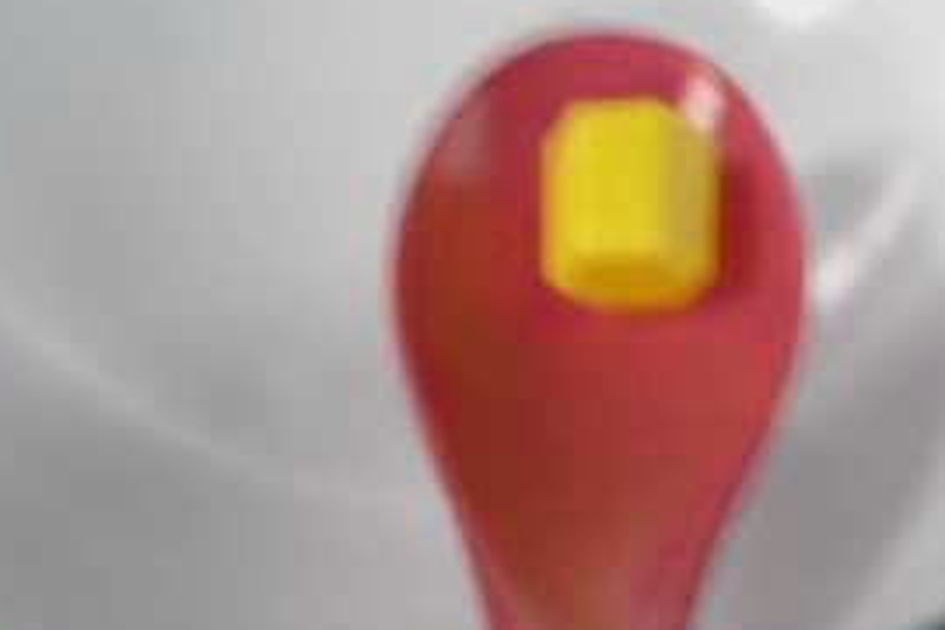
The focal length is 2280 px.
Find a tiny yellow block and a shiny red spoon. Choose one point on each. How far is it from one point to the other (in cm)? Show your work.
Tiny yellow block: pixel (631, 204), depth ≈ 18.1 cm
Shiny red spoon: pixel (589, 453), depth ≈ 17.5 cm
Gap across the image ≈ 2.0 cm
Depth gap = 18.1 - 17.5 = 0.6 cm
Distance = √(gap across the image² + depth gap²) = √(2.0² + 0.6²) = 2.1 cm
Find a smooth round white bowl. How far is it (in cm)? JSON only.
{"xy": [40, 309], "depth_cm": 24.1}
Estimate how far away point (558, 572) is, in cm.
16.8
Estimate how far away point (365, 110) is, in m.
0.256
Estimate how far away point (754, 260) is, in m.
0.187
